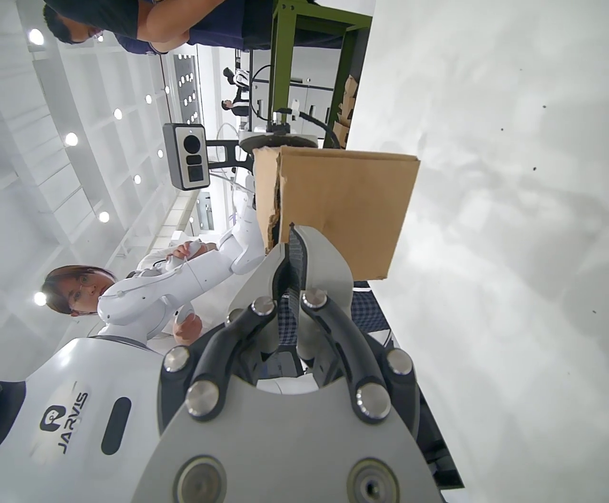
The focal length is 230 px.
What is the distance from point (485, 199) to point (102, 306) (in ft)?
2.22

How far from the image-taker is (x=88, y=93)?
3.42 meters

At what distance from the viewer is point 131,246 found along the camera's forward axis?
4625 mm

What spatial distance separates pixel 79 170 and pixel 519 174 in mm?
5349

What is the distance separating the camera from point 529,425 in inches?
7.19

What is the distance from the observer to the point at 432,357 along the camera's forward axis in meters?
0.32

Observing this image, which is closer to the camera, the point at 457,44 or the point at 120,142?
the point at 457,44

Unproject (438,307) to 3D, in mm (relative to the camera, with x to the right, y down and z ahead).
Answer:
(192, 87, 304)

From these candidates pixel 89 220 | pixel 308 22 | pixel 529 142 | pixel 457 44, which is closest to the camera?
pixel 529 142

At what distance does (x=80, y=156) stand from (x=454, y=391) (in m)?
5.30

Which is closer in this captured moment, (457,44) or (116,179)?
(457,44)

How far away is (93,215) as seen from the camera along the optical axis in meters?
3.82

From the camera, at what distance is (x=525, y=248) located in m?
0.19

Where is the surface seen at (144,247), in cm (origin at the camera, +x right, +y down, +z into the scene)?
(-332.4, 6.8, 480.6)

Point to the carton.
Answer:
(342,209)

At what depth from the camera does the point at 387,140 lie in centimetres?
39.6

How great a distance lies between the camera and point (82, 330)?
330.8 cm

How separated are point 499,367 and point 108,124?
5.72 m
